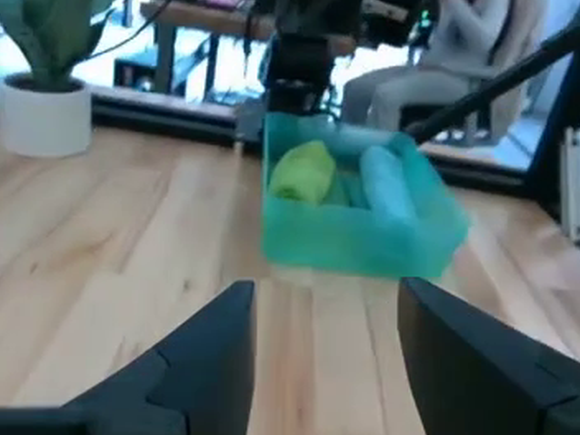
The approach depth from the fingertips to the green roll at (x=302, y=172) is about 42 cm.
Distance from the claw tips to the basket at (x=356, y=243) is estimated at 36 cm.
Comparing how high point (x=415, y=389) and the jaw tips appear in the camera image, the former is lower.
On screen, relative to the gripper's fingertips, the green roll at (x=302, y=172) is higher.
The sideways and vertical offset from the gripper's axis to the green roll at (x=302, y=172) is 2 cm to the right and 9 cm down.
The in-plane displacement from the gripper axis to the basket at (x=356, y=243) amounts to 6 cm to the right and 13 cm down.
